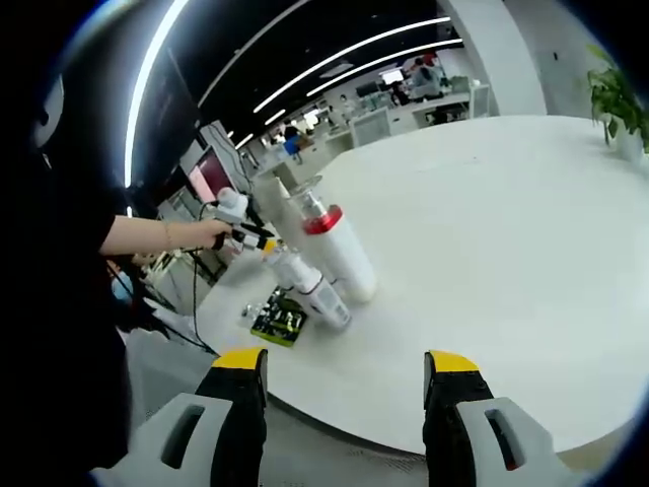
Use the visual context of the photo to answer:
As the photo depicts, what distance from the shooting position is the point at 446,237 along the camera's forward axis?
0.29m

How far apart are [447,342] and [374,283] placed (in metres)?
0.12

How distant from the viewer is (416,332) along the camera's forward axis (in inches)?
8.30

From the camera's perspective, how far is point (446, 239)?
291 mm

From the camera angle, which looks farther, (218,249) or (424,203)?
(218,249)

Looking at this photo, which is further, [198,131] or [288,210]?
[198,131]

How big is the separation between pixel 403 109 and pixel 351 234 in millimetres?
2994

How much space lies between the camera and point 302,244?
24.7 cm

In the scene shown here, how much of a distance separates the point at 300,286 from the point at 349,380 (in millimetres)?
115

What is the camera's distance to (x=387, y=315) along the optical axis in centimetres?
24.7

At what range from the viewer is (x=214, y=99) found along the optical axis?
291.7cm

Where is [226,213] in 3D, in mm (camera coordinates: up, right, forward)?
(89, -249, 427)

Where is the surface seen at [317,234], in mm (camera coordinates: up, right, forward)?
(19, -20, 216)

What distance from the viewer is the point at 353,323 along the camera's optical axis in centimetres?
26.1

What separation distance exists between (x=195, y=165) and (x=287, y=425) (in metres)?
0.95

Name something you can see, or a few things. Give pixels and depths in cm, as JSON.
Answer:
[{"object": "green packet", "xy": [276, 317], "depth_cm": 33.1}, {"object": "red collar", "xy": [323, 220], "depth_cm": 20.9}, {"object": "smaller white bottle", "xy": [310, 287], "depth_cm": 21.3}]

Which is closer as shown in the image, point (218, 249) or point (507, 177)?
point (507, 177)

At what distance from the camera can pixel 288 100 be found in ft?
13.70
